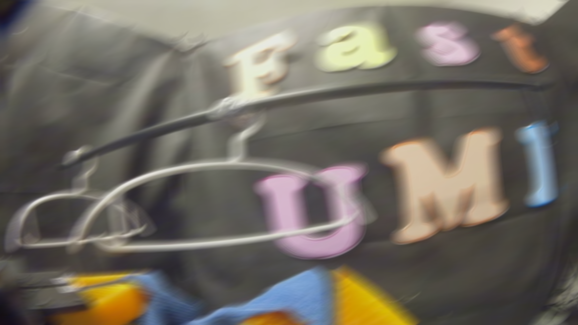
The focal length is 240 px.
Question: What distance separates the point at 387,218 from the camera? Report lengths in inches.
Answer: 22.4 in

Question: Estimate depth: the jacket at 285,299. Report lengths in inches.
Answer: 3.7 in

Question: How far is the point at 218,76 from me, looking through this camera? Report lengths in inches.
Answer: 32.8 in

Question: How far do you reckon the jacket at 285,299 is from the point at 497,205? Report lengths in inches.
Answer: 28.0 in

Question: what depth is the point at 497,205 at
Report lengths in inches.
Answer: 18.1 in

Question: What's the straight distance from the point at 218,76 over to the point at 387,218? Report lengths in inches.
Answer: 32.4 in

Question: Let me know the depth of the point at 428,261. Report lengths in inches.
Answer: 20.0 in

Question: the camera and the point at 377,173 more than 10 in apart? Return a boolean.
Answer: true

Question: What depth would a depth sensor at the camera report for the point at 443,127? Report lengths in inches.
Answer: 21.8 in

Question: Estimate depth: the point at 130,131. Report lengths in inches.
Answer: 23.8 in

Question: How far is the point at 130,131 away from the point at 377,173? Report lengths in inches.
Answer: 30.0 in

